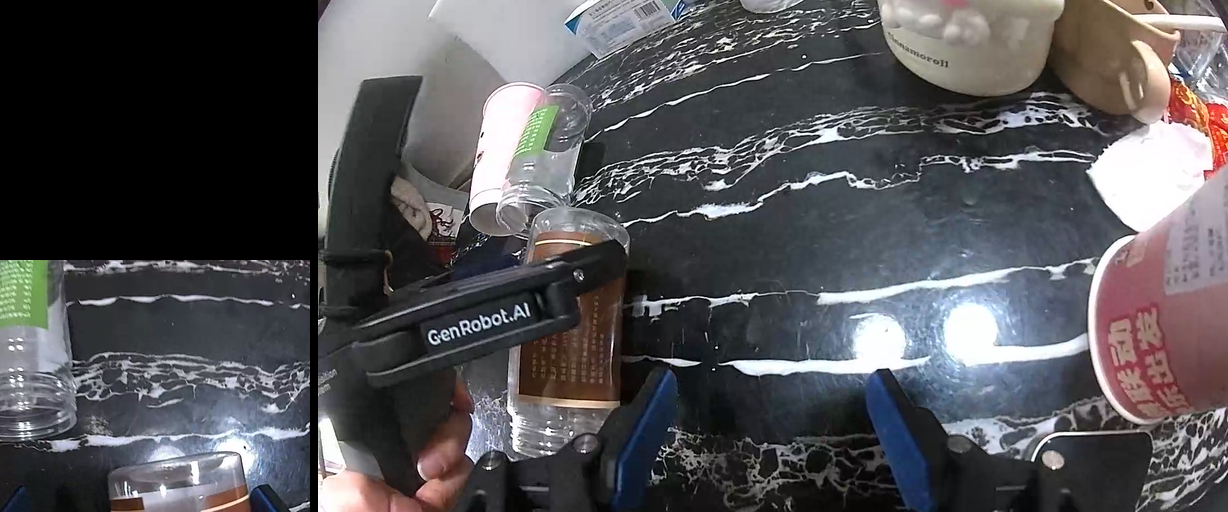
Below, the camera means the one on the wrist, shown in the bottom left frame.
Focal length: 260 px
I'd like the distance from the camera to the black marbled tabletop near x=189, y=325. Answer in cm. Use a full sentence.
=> From the look of it, the black marbled tabletop near x=189, y=325 is 17.8 centimetres from the camera.
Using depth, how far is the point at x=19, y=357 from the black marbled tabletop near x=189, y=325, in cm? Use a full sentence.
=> The straight-line distance between the point at x=19, y=357 and the black marbled tabletop near x=189, y=325 is 11.5 centimetres.
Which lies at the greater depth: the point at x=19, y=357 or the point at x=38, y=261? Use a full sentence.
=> Comparing how far the point at x=19, y=357 and the point at x=38, y=261 are from the camera, the farther is the point at x=38, y=261.
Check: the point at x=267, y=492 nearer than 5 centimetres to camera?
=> No.
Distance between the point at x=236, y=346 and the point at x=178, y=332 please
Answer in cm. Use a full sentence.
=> Measured point to point, the point at x=236, y=346 and the point at x=178, y=332 are 4.1 centimetres apart.
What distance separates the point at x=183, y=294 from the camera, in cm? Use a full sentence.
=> The point at x=183, y=294 lies at roughly 18.8 centimetres from the camera.
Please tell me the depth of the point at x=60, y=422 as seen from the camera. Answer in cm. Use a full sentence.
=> The point at x=60, y=422 appears at a camera distance of 12.9 centimetres.
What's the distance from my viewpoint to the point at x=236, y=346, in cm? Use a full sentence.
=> The estimated depth of the point at x=236, y=346 from the camera is 17.3 centimetres.
